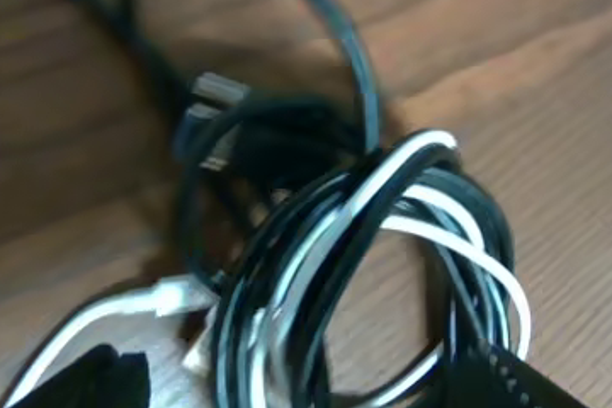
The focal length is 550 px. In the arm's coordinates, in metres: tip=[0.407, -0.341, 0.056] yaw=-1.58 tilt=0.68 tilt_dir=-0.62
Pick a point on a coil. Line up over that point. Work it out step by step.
Coil: pixel (339, 259)
Spot straight below the gripper: (226, 336)
Offset right in the image: about 0.023 m
Offset up in the image: about 0.018 m
Image right, in the arm's axes = (cos(yaw), sin(yaw)) = (cos(-1.58), sin(-1.58)) = (-0.009, -1.000)
Image up, in the arm's axes = (-sin(yaw), cos(yaw)) = (1.000, -0.009)
Move = offset right * image right + offset up * image up = 0.023 * (-0.009, -1.000) + 0.018 * (1.000, -0.009) = (0.018, -0.023) m
Target = tip + move = (0.407, -0.341) + (0.018, -0.023) = (0.425, -0.364) m
Distance to move = sqrt(0.018^2 + (-0.023)^2) = 0.029 m
Lined up already (within 0.02 m)? 0.029 >= 0.02, so no
